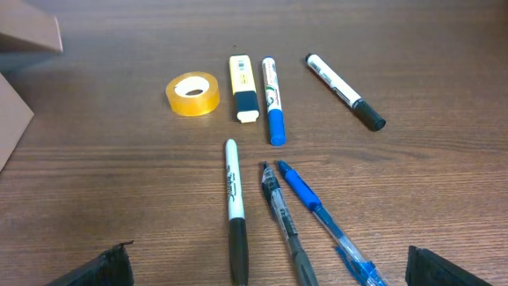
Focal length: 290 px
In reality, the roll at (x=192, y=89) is 2.2 inches wide.
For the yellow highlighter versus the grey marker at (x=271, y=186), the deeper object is the yellow highlighter.
